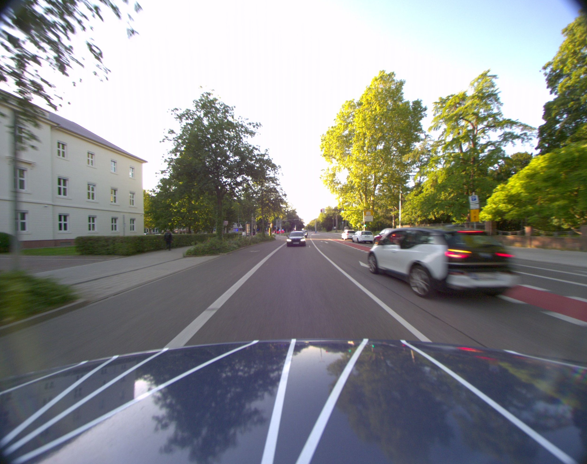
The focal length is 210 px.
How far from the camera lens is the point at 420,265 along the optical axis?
4558 mm

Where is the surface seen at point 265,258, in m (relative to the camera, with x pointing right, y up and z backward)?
(-1.71, -1.61, -13.09)

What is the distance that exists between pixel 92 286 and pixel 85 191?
27307mm

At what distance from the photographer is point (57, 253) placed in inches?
621

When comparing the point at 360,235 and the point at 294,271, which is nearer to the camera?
the point at 294,271

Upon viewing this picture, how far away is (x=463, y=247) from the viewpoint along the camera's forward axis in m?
3.81

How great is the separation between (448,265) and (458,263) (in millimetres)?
173

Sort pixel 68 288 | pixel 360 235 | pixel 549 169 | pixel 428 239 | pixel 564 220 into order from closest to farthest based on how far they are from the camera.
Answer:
pixel 428 239 → pixel 68 288 → pixel 549 169 → pixel 564 220 → pixel 360 235

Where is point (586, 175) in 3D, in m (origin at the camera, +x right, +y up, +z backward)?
(15.26, 2.96, -11.03)

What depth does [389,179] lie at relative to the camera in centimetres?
3830

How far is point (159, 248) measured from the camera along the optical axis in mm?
17748

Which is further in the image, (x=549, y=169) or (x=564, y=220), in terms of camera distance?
(x=564, y=220)

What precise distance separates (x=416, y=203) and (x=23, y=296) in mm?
32832

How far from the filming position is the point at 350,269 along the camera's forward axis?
872 cm

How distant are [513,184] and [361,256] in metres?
12.2

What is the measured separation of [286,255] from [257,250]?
14.8 ft

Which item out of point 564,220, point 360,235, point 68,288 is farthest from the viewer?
point 360,235

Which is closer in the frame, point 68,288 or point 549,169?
point 68,288

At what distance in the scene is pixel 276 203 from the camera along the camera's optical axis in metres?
31.0

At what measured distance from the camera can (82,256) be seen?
14401mm

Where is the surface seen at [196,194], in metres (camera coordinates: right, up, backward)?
(-6.78, 2.62, -14.97)

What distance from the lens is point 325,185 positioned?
41926 millimetres

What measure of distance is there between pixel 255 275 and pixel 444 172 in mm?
26404
